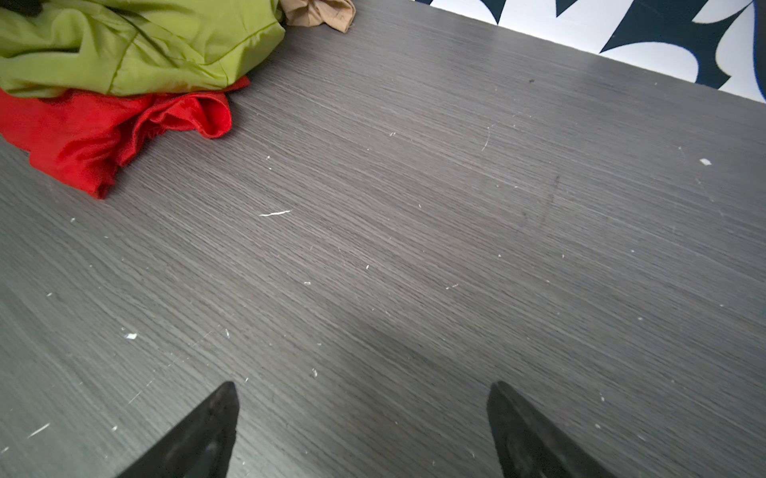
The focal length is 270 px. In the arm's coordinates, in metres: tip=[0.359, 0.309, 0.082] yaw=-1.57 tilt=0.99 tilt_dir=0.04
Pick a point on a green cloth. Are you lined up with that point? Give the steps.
Green cloth: pixel (110, 47)
Going straight down, the gripper lands at: (370, 399)
Offset right in the image ≈ -0.186 m
Offset up in the image ≈ 0.211 m
Image right, in the arm's axes = (cos(yaw), sin(yaw)) = (cos(-1.57), sin(-1.57)) = (0.001, -1.000)
Image up, in the arm's axes = (-sin(yaw), cos(yaw)) = (1.000, 0.001)
Move = offset right × image right + offset up × image up = -0.186 × (0.001, -1.000) + 0.211 × (1.000, 0.001) = (0.211, 0.186) m
Goal = tip + move = (0.359, 0.309) + (0.211, 0.186) = (0.570, 0.495) m
Distance to move = √(0.211² + 0.186²) = 0.281 m
Lined up (within 0.02 m)? 0.281 ≥ 0.02, so no
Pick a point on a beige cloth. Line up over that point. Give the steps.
Beige cloth: pixel (304, 18)
Going straight down, the gripper lands at: (370, 399)
Offset right in the image ≈ -0.075 m
Offset up in the image ≈ 0.375 m
Image right, in the arm's axes = (cos(yaw), sin(yaw)) = (cos(-1.57), sin(-1.57)) = (0.001, -1.000)
Image up, in the arm's axes = (-sin(yaw), cos(yaw)) = (1.000, 0.001)
Move = offset right × image right + offset up × image up = -0.075 × (0.001, -1.000) + 0.375 × (1.000, 0.001) = (0.375, 0.075) m
Goal = tip + move = (0.359, 0.309) + (0.375, 0.075) = (0.734, 0.384) m
Distance to move = √(0.375² + 0.075²) = 0.382 m
Already lined up (within 0.02 m)? 0.382 ≥ 0.02, so no
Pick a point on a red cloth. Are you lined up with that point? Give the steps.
Red cloth: pixel (83, 133)
Going straight down, the gripper lands at: (370, 399)
Offset right in the image ≈ -0.220 m
Offset up in the image ≈ 0.169 m
Image right, in the arm's axes = (cos(yaw), sin(yaw)) = (cos(-1.57), sin(-1.57)) = (0.001, -1.000)
Image up, in the arm's axes = (-sin(yaw), cos(yaw)) = (1.000, 0.001)
Move = offset right × image right + offset up × image up = -0.220 × (0.001, -1.000) + 0.169 × (1.000, 0.001) = (0.169, 0.220) m
Goal = tip + move = (0.359, 0.309) + (0.169, 0.220) = (0.528, 0.529) m
Distance to move = √(0.169² + 0.220²) = 0.277 m
Lined up (within 0.02 m)? 0.277 ≥ 0.02, so no
